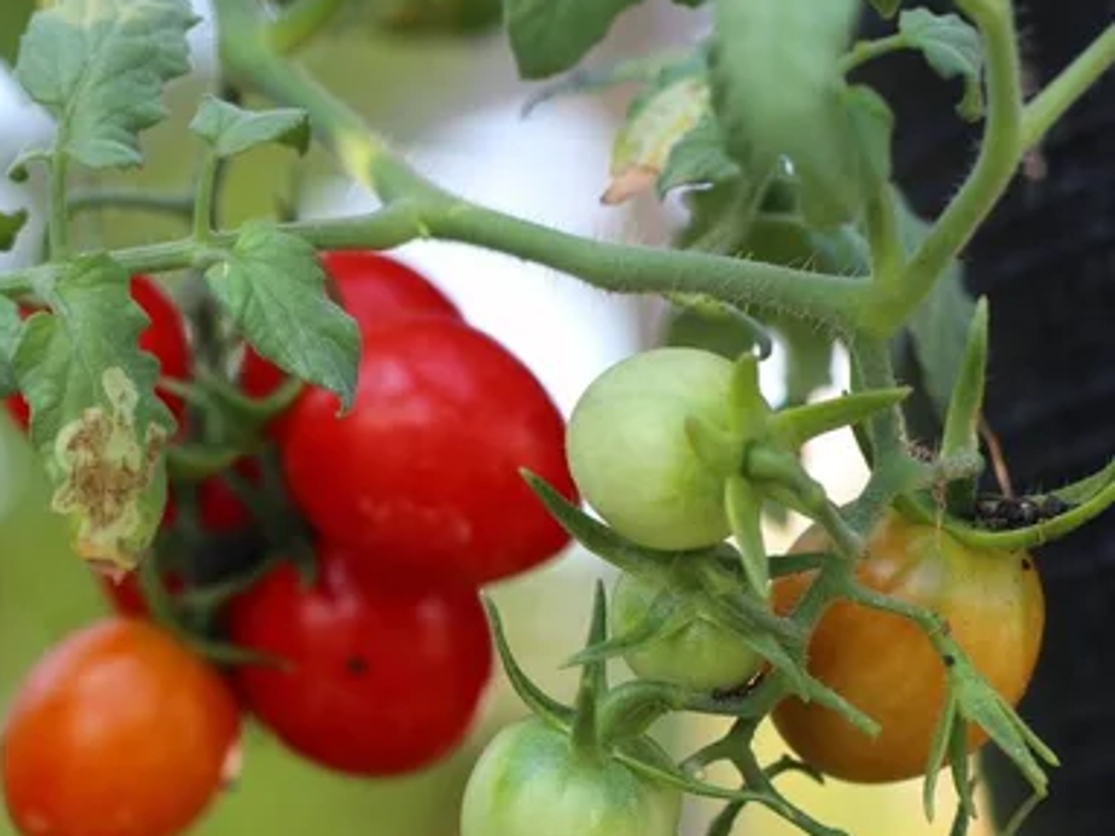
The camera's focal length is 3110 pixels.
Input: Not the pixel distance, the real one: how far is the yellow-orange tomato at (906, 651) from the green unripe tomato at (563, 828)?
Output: 4.8 centimeters.
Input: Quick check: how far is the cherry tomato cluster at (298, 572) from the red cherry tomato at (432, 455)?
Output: 4.4 centimeters.
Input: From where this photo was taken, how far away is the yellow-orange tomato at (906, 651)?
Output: 33.8 centimeters.
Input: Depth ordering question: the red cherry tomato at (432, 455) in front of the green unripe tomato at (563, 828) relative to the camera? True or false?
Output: False.
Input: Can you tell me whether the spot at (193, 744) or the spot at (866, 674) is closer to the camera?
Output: The spot at (866, 674).
